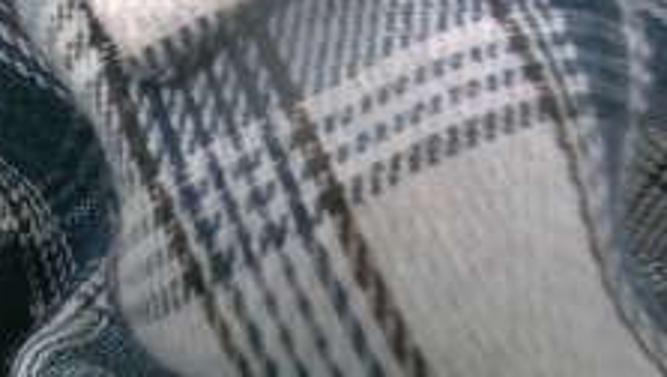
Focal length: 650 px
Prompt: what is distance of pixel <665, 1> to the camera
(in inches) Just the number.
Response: 3.2

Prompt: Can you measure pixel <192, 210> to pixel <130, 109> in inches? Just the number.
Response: 0.4

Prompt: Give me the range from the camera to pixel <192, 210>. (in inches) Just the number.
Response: 1.8

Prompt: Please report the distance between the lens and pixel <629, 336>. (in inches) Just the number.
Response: 1.8

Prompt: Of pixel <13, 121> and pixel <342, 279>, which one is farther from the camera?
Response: pixel <13, 121>

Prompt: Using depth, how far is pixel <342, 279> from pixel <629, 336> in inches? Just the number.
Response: 0.8

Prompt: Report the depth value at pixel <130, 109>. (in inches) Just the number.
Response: 1.8

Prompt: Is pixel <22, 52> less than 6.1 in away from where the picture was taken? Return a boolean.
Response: True

